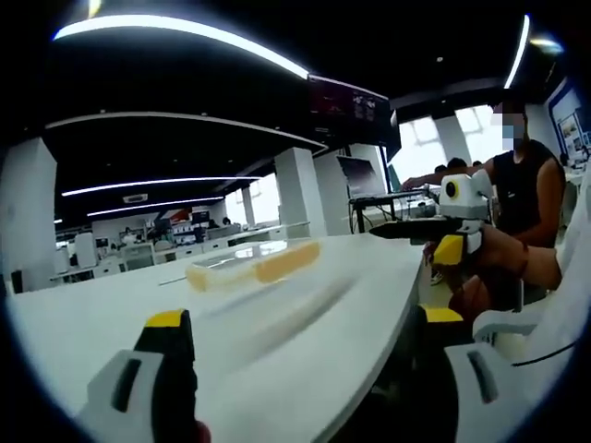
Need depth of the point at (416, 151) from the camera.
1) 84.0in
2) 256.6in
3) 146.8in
3
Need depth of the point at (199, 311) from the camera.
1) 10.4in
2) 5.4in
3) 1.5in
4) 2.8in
1
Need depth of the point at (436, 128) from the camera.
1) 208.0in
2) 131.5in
2
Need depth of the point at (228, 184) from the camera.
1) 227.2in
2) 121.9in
1
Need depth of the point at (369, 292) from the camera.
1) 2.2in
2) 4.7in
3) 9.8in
3
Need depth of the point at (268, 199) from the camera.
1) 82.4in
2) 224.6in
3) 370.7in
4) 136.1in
2
